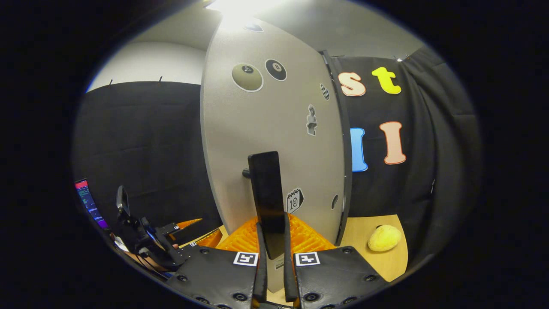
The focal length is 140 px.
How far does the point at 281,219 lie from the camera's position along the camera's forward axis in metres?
0.120

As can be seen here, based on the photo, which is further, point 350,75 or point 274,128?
point 350,75

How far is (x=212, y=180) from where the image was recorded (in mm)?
100

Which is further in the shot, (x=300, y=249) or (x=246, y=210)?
(x=246, y=210)

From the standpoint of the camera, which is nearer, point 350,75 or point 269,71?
point 269,71

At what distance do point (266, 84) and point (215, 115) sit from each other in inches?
3.16

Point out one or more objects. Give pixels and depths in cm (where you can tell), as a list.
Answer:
- tall black door handle (268,195): 10.9 cm
- yellow soft toy (384,238)

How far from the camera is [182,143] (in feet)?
1.608

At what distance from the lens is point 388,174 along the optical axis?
605mm

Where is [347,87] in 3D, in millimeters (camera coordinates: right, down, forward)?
(458, -508, 680)

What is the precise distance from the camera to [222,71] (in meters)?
0.099

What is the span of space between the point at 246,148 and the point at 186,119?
1.739 feet

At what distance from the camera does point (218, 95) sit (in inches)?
4.00

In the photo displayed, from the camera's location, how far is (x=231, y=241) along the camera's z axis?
77mm

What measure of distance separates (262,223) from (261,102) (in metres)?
0.133

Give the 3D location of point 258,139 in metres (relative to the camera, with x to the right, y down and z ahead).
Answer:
(-0.017, -0.020, 0.132)

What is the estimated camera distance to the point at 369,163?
2.159 ft

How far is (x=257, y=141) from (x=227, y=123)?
0.036m
